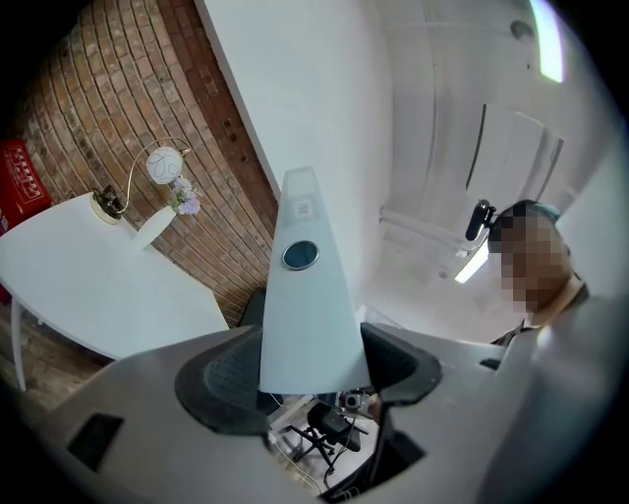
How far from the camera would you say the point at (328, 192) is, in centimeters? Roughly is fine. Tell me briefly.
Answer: From the viewpoint of this photo, the point at (328, 192) is 109 cm away.
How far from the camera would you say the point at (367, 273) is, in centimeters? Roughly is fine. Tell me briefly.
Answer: From the viewpoint of this photo, the point at (367, 273) is 285 cm away.
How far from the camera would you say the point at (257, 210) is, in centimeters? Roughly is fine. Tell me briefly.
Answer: From the viewpoint of this photo, the point at (257, 210) is 89 cm away.
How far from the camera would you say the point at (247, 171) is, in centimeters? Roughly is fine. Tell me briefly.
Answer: From the viewpoint of this photo, the point at (247, 171) is 74 cm away.
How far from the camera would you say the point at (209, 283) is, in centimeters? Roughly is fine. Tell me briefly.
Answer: From the viewpoint of this photo, the point at (209, 283) is 83 cm away.
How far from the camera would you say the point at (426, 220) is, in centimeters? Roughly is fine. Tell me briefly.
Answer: From the viewpoint of this photo, the point at (426, 220) is 207 cm away.
